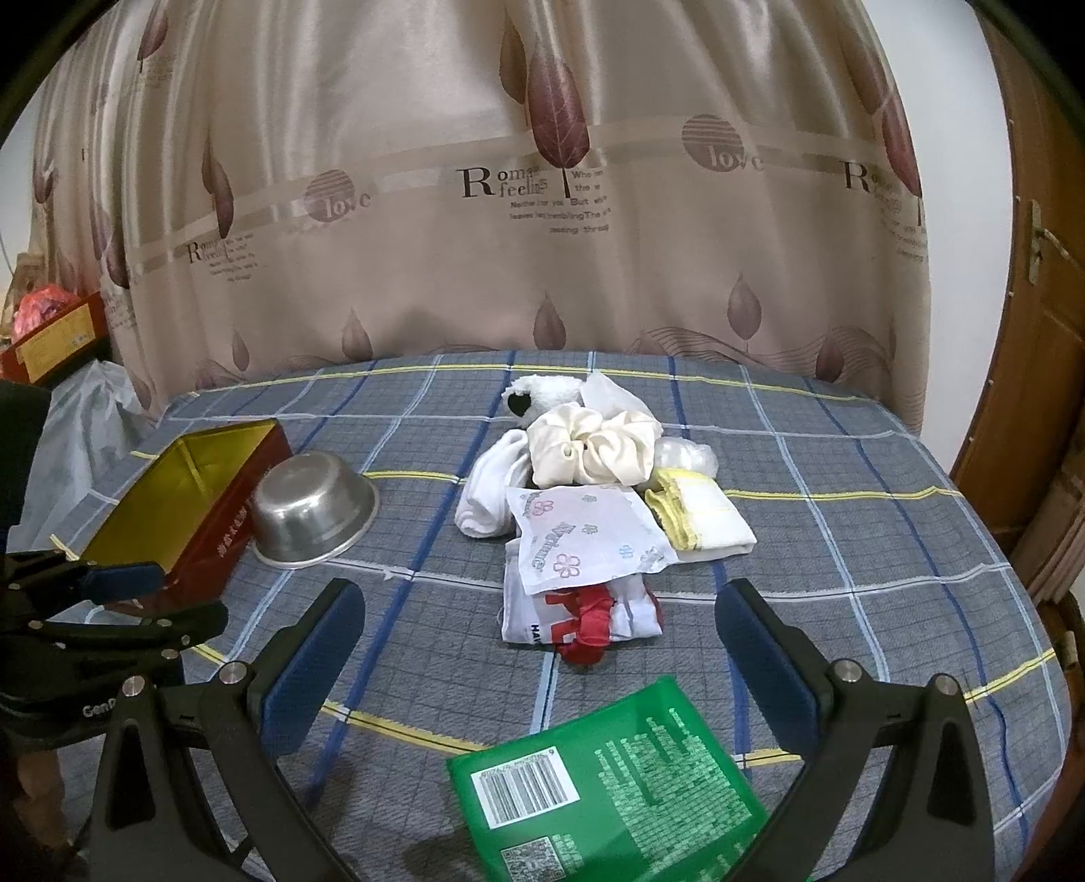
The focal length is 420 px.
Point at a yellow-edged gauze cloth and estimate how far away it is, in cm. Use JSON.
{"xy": [695, 513], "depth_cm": 26.5}
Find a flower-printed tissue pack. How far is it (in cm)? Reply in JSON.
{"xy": [597, 534], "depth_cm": 21.9}
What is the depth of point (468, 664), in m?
0.212
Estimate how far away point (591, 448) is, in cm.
28.4
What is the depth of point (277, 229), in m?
0.454
